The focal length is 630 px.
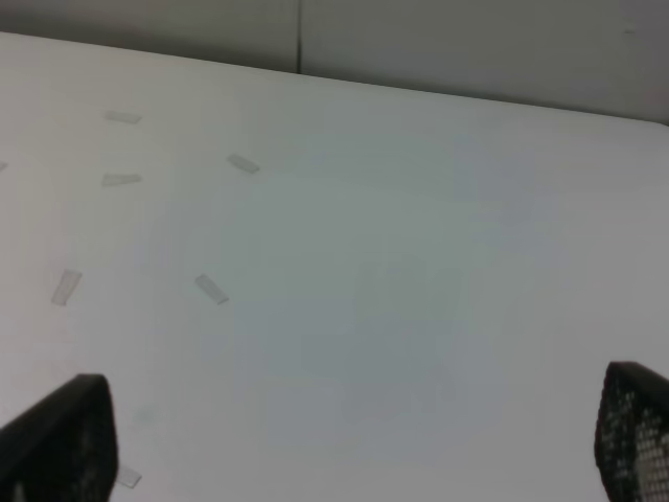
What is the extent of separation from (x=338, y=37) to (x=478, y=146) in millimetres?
188

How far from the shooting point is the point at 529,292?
50.7cm

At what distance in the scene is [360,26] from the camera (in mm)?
656

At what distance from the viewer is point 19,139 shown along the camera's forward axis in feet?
1.87

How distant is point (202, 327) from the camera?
0.45 metres

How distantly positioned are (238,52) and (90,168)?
23.8 cm

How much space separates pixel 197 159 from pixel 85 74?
17.4 centimetres

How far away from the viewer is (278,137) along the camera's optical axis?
24.01 inches

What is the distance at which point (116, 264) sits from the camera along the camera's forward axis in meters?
0.48

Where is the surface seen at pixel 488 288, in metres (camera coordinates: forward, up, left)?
(0.506, -0.028, -0.120)

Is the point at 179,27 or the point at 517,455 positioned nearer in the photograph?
the point at 517,455

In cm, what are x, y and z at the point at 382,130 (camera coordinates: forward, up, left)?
(63.4, 12.2, -4.5)

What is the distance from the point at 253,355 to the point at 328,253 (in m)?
0.11

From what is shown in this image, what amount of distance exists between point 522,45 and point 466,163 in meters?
0.14

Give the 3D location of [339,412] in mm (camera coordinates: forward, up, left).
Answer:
(420, -105, -2)

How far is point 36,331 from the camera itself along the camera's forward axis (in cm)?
43.9

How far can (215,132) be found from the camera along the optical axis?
1.989 feet

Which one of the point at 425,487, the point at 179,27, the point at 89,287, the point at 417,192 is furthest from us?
the point at 179,27

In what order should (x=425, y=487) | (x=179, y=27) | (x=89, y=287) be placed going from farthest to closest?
(x=179, y=27) → (x=89, y=287) → (x=425, y=487)

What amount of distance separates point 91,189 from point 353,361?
26.7 cm

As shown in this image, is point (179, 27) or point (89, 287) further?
point (179, 27)

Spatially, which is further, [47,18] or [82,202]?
[47,18]

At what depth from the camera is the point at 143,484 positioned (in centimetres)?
37.7
